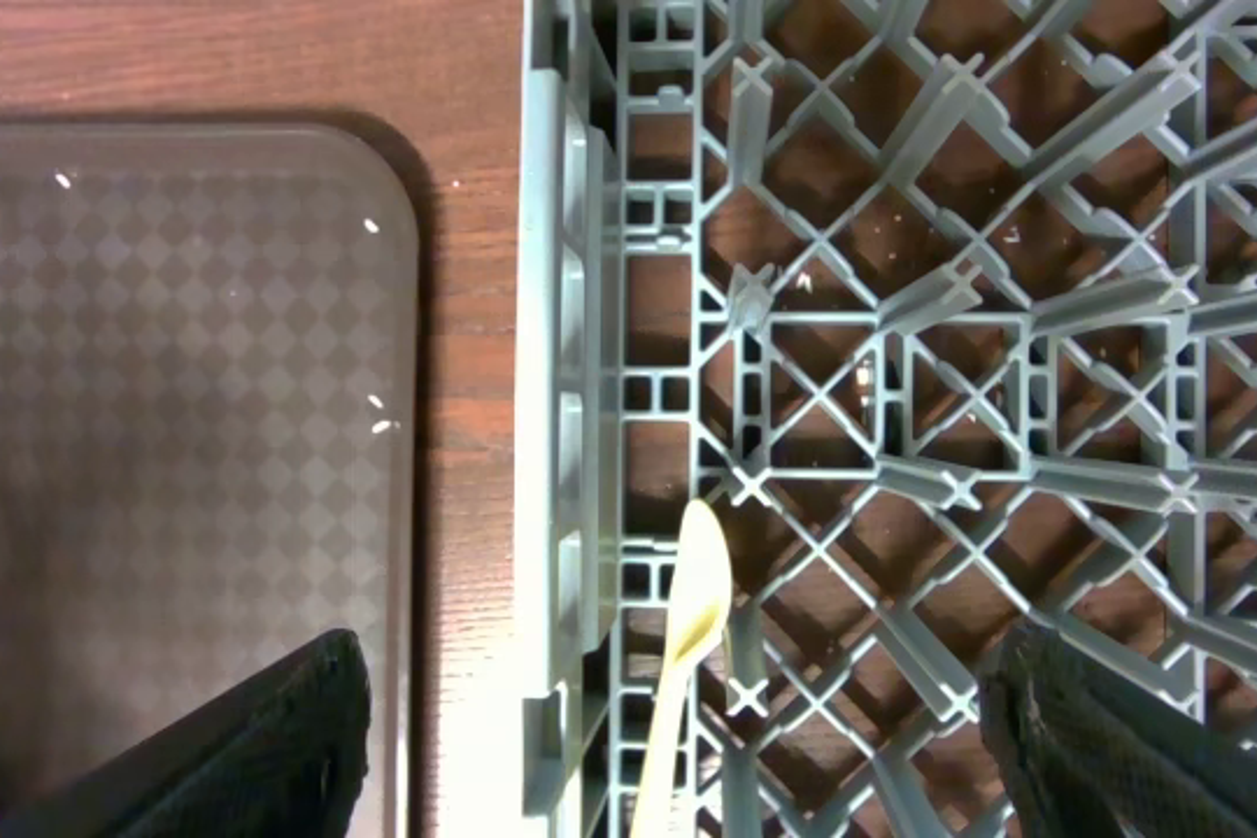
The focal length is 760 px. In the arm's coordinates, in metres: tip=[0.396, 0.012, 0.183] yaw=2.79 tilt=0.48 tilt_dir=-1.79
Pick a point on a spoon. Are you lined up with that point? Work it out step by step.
Spoon: pixel (701, 571)
Where the gripper would land: (699, 542)
Offset right in the picture: about 0.000 m
Offset up in the picture: about -0.009 m
Picture right, in the arm's axes = (cos(yaw), sin(yaw)) = (cos(2.79), sin(2.79)) = (-0.939, 0.344)
Picture up, in the arm's axes = (-sin(yaw), cos(yaw)) = (-0.344, -0.939)
Move = offset right * picture right + offset up * picture up = 0.000 * (-0.939, 0.344) + (-0.009) * (-0.344, -0.939) = (0.003, 0.008) m
Target = tip + move = (0.396, 0.012) + (0.003, 0.008) = (0.399, 0.020) m
Length of the move = sqrt(0.003^2 + 0.008^2) = 0.009 m
Lined up (within 0.02 m)? 0.009 < 0.02, so yes
